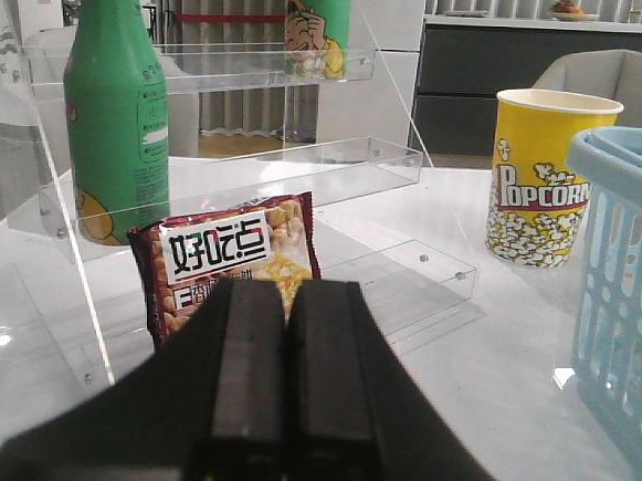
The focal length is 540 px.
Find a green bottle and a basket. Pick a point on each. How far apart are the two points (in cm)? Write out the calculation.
Green bottle: at (115, 79), depth ≈ 33.9 cm
Basket: at (603, 154), depth ≈ 32.7 cm
Gap in the image plane ≈ 30.0 cm
Depth gap = 33.9 - 32.7 = 1.2 cm
Distance = sqrt(gap in the image plane^2 + depth gap^2) = sqrt(30.0^2 + 1.2^2) = 30.0 cm
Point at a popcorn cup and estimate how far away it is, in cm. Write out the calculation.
Location: (537, 197)
Edges: (541, 267), (561, 92)
Size in the image = sqrt((561 - 541)^2 + (267 - 92)^2) = 176 px
Actual size ≈ 19.1 cm
Distance from the camera = focal length * actual size / size in the image = 540 * 19.1 / 176 = 58.6 cm
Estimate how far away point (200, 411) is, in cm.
7.1
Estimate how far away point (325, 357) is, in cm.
8.5
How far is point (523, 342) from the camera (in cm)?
46.1
